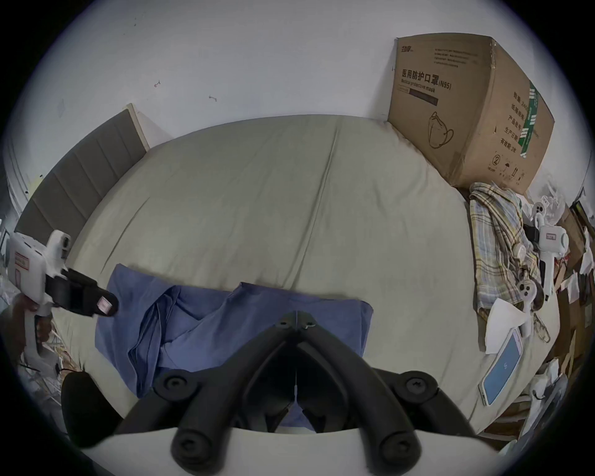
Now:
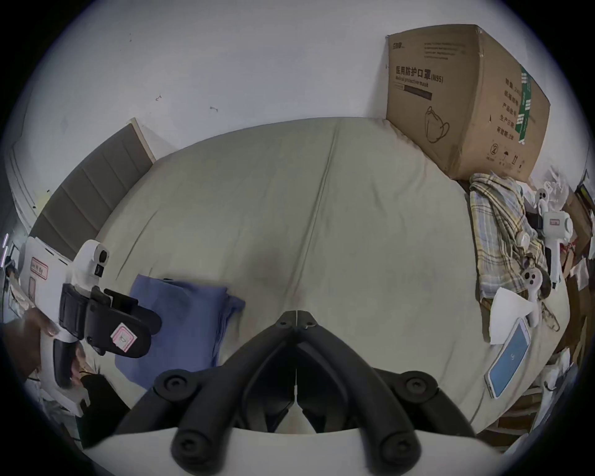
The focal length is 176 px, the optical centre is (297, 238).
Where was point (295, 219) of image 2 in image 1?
[294, 215]
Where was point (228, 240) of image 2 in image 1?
[221, 234]
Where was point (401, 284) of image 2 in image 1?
[402, 289]
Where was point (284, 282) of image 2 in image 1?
[280, 283]
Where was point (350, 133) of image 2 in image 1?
[352, 132]
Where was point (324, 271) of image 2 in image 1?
[324, 272]
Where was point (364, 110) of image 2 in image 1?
[366, 111]
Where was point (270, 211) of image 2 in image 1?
[267, 206]
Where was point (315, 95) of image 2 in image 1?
[318, 91]
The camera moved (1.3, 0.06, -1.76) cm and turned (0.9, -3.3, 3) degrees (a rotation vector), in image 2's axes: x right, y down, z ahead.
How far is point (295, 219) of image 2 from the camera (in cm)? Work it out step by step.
Match in image 1: (294, 215)
Lens distortion: small
Corrected for the turn = (294, 215) rotated by (-0.9, 3.3, -3) degrees = (303, 218)
Shift in x = 303 - 295 = 8 px, too small to triangulate
Estimated depth ≈ 32.8 cm
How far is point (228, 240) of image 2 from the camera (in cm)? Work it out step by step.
Match in image 1: (221, 234)
Lens distortion: small
Corrected for the turn = (221, 234) rotated by (-0.9, 3.3, -3) degrees = (233, 240)
Shift in x = 233 - 228 = 5 px, too small to triangulate
Estimated depth ≈ 31.7 cm
